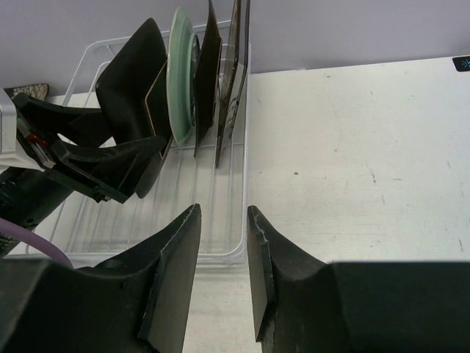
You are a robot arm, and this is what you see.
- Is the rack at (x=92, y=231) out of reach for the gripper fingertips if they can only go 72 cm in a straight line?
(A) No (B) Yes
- A
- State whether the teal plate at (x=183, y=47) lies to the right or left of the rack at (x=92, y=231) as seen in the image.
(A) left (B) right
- B
